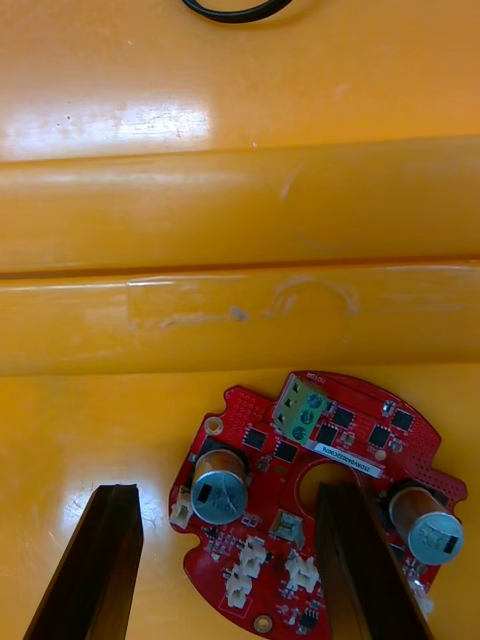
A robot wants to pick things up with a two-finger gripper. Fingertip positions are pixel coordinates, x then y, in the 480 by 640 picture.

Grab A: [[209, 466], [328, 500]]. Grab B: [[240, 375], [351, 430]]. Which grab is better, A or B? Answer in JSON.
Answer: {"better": "B", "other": "misses"}

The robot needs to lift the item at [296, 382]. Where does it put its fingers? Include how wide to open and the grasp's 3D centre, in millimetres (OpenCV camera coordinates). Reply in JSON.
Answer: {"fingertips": [[250, 382], [341, 425]], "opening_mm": 31, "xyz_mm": [20, 29, 120]}

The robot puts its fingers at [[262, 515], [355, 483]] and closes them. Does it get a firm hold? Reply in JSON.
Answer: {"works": false, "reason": "misses"}

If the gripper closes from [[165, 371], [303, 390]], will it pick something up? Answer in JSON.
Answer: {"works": false, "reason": "misses"}

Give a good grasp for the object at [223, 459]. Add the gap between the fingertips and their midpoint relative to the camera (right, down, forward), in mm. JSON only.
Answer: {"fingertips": [[159, 475], [281, 475]], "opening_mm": 37, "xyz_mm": [-3, 51, 120]}

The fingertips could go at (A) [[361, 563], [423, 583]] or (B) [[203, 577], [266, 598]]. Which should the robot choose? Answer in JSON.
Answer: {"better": "B", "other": "misses"}

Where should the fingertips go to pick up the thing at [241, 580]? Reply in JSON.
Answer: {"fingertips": [[217, 614], [274, 518]]}

